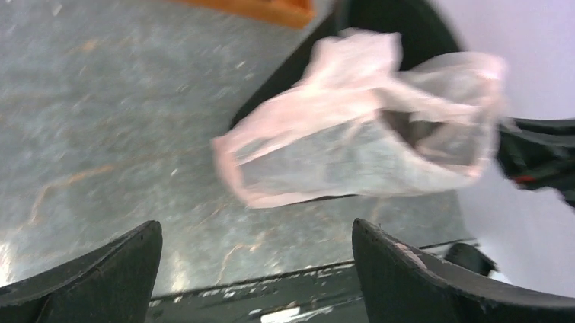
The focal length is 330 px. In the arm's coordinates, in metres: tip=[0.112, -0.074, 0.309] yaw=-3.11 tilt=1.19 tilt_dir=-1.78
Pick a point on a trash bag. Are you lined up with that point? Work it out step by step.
Trash bag: pixel (374, 131)
Where the gripper would land if lowered vertically: (134, 249)
Gap right in the image ~ 0.127 m
Gap up in the image ~ 0.081 m
Image right, in the arm's axes = (cos(yaw), sin(yaw)) = (cos(-3.11), sin(-3.11)) = (-1.000, -0.032)
Image up, in the arm's axes = (-sin(yaw), cos(yaw)) = (0.032, -1.000)
Move = gap right * image right + gap up * image up = 0.127 * (-1.000, -0.032) + 0.081 * (0.032, -1.000) = (-0.124, -0.085) m
New position = tip + move = (0.112, -0.074) + (-0.124, -0.085) = (-0.012, -0.159) m
Distance to move = sqrt((-0.124)**2 + (-0.085)**2) = 0.150 m
Lined up (within 0.02 m)? 0.150 >= 0.02, so no
